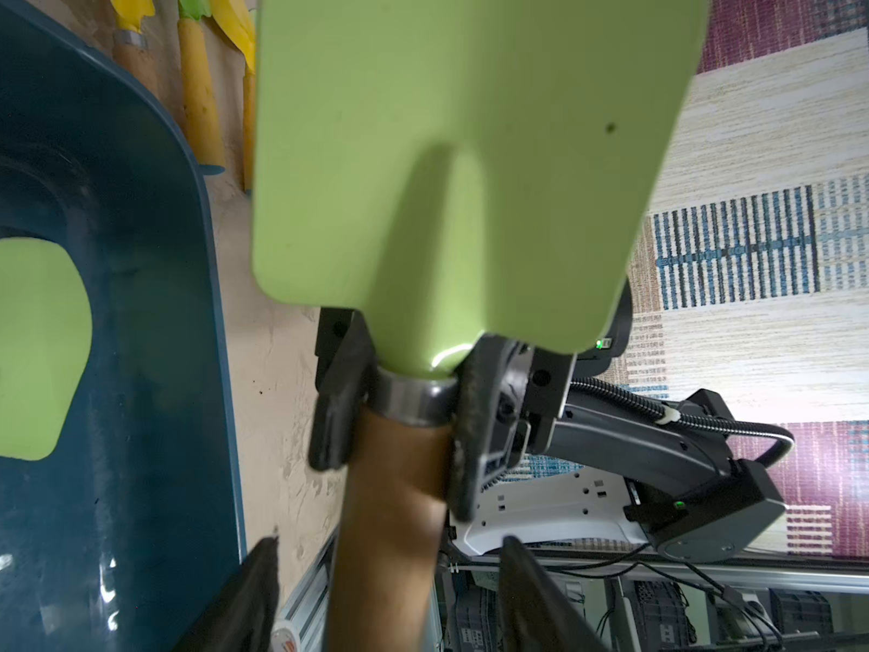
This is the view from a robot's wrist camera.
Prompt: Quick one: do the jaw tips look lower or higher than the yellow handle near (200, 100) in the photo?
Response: Lower.

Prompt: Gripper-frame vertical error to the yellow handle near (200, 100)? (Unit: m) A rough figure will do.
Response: Up 0.10 m.

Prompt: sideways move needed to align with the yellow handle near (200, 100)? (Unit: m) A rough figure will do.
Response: Left 0.15 m.

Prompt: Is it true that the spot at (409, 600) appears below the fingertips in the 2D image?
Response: Yes.

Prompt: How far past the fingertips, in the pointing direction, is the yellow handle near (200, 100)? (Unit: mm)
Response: 253 mm.

